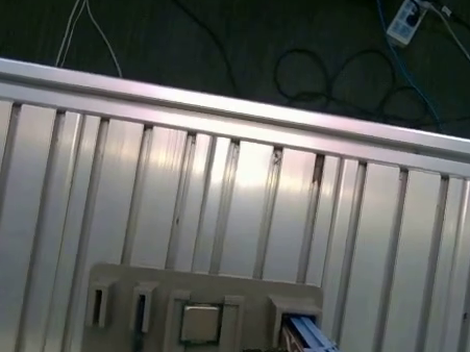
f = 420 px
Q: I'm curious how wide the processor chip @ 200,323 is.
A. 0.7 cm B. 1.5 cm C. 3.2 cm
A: C. 3.2 cm
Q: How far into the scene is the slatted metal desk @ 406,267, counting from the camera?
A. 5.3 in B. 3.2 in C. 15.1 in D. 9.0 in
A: C. 15.1 in
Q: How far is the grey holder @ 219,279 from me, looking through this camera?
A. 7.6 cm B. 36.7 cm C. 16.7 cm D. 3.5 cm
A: B. 36.7 cm
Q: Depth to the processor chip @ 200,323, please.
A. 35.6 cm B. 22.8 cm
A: A. 35.6 cm
